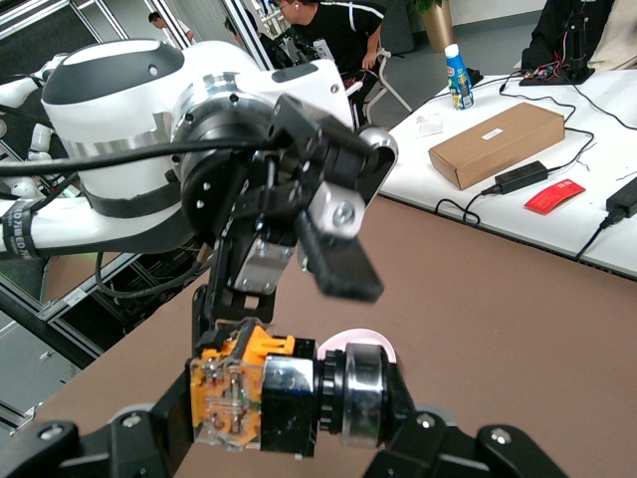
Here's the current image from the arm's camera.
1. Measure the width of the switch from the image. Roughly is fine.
About 2 cm
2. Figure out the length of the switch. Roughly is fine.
About 3 cm
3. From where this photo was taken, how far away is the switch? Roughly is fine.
About 12 cm
